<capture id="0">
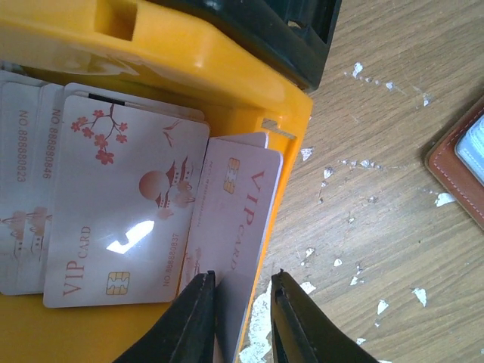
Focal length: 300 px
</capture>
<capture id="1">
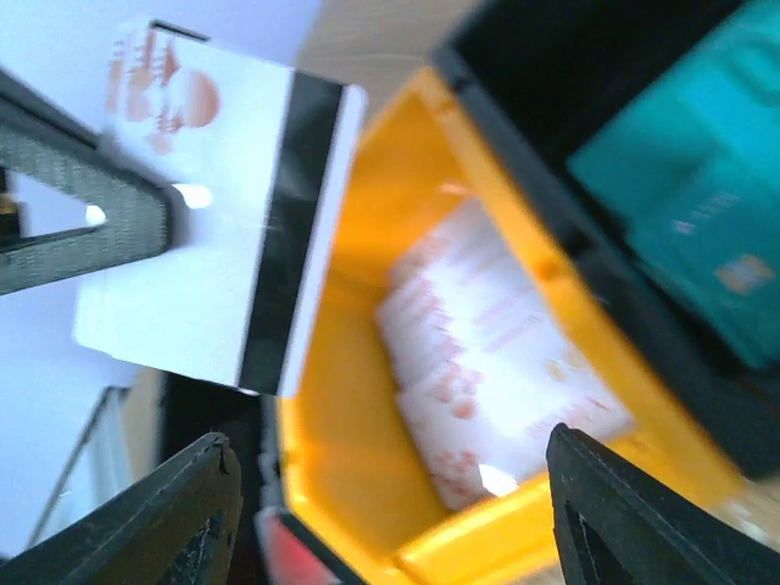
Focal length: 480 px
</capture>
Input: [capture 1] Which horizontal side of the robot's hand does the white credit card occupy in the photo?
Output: left
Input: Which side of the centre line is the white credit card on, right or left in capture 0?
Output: left
